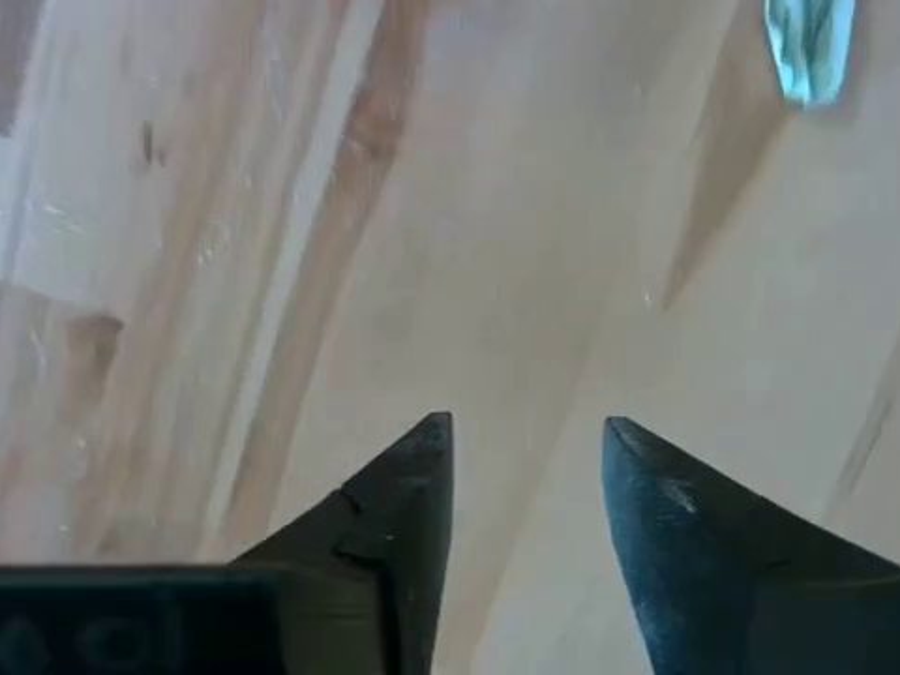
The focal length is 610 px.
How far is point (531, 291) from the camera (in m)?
0.179
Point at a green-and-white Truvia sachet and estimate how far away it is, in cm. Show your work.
Position in the image: (803, 44)
Edges: (773, 54), (846, 54)
Size in the image = 846 - 773 = 73 px
Actual size: about 2.0 cm
Distance = focal length * actual size / size in the image = 610 * 2.0 / 73 = 16.7 cm
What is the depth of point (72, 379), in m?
0.179
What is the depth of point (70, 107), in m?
0.169
